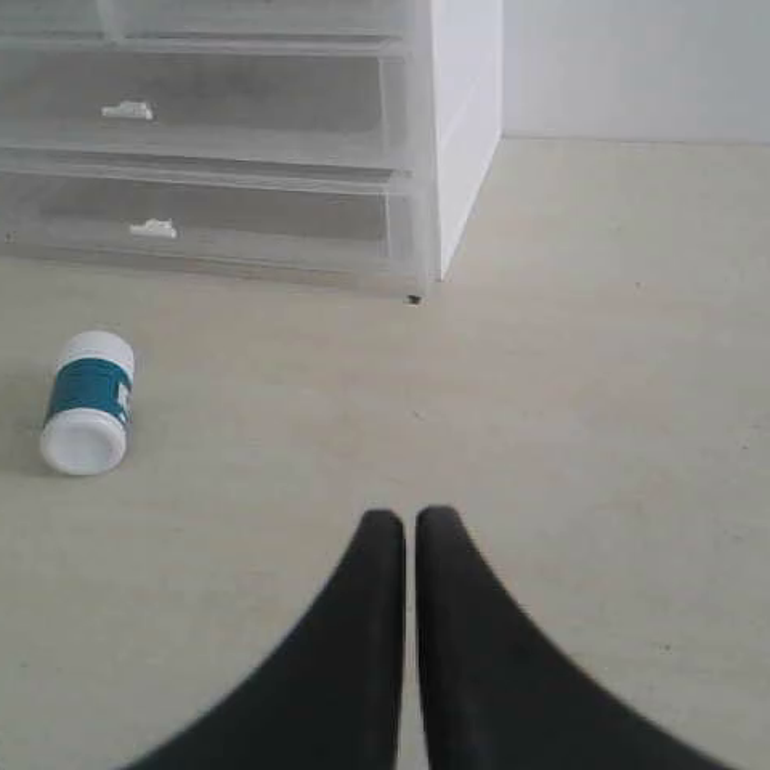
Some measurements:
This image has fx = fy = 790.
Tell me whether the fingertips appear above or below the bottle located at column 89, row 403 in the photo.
Below
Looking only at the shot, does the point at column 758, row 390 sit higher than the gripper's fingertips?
Yes
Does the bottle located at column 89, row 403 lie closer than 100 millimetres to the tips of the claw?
No
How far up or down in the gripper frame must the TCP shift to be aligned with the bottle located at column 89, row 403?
Down 76 millimetres
